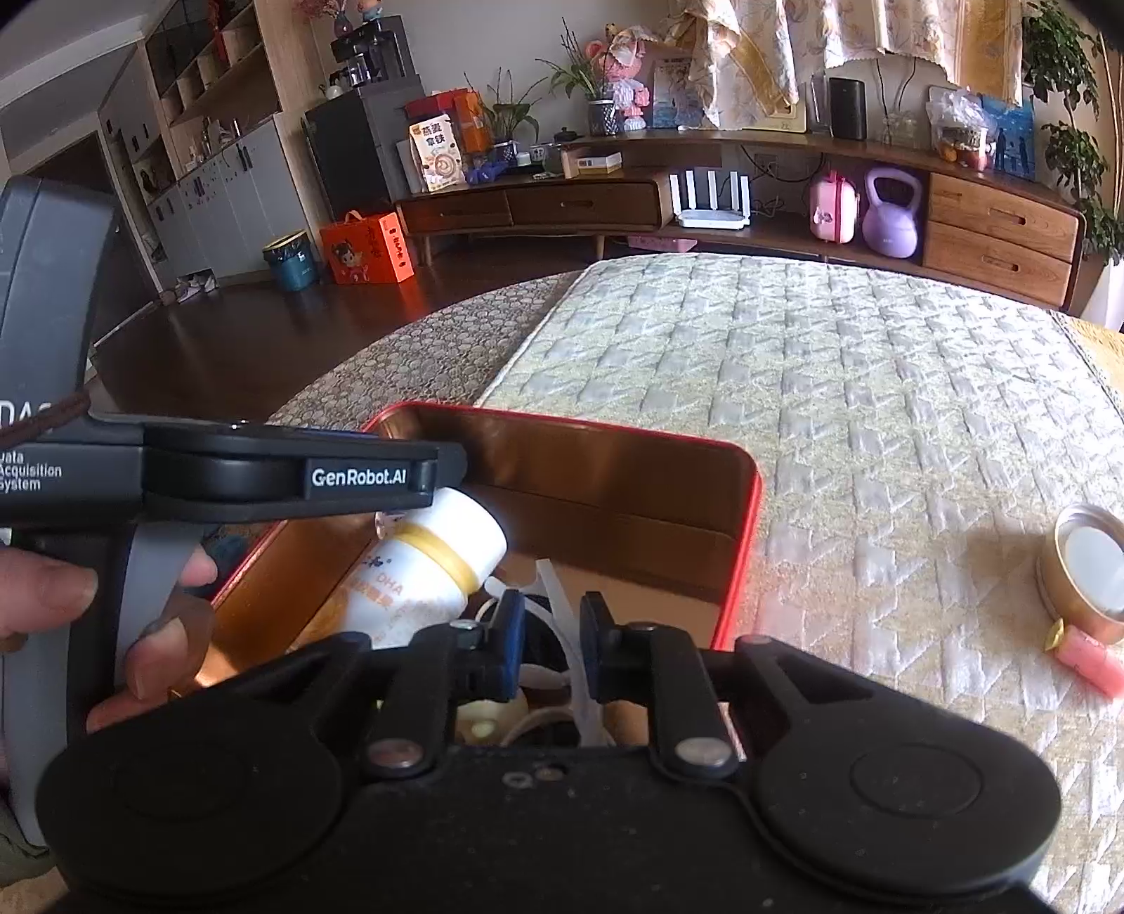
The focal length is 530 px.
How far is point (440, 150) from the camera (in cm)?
179.4
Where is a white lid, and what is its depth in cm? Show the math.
Location: (470, 531)
Edge pixels: (447, 544), (479, 504)
Size in the image = √((479 - 447)² + (544 - 504)²) = 51 px
Real size ≈ 2.0 cm
Depth = focal length · real size / size in the image = 530 · 2.0 / 51 = 20.8 cm
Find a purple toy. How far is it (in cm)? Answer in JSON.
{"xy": [887, 223], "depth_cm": 111.5}
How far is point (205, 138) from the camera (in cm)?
254.7
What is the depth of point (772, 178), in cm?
145.6
